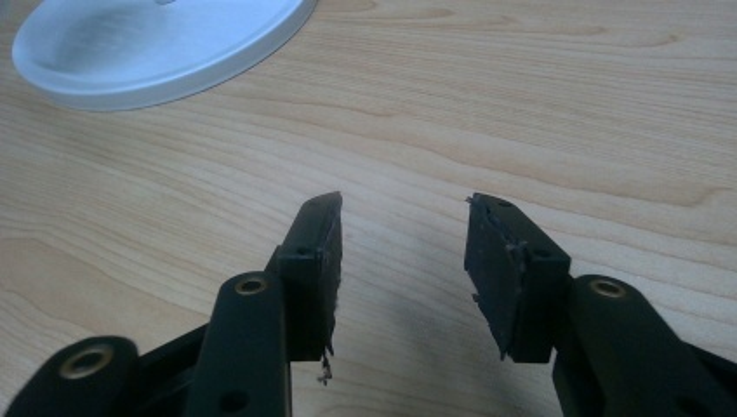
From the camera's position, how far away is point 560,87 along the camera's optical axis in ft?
0.598

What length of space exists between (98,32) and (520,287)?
0.306 metres

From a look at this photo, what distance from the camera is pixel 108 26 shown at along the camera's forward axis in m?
0.253

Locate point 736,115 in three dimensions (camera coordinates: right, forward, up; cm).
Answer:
(15.7, 16.0, 3.9)

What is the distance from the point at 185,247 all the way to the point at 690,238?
19.2 centimetres

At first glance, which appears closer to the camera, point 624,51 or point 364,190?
point 364,190

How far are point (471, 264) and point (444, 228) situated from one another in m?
0.051

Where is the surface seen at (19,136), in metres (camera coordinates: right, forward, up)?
(-0.198, 0.213, 0.041)

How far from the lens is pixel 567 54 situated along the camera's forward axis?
0.195m

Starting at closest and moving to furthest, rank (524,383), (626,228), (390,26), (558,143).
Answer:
1. (524,383)
2. (626,228)
3. (558,143)
4. (390,26)

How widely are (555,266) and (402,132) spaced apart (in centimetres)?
11.9

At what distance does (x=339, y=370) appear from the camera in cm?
12.3

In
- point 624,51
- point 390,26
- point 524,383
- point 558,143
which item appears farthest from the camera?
point 390,26

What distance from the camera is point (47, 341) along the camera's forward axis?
0.462 ft

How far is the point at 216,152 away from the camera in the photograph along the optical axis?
18.7 centimetres

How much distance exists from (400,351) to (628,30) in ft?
0.674

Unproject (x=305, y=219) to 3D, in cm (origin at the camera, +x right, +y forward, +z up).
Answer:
(-1.5, 8.9, -0.3)

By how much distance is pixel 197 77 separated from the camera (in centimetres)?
21.0

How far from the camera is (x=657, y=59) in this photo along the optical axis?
185mm

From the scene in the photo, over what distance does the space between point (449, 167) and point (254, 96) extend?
4.54 inches

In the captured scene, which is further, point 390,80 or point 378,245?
point 390,80

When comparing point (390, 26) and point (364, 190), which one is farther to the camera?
point (390, 26)

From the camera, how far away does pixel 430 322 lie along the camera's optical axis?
12.8cm
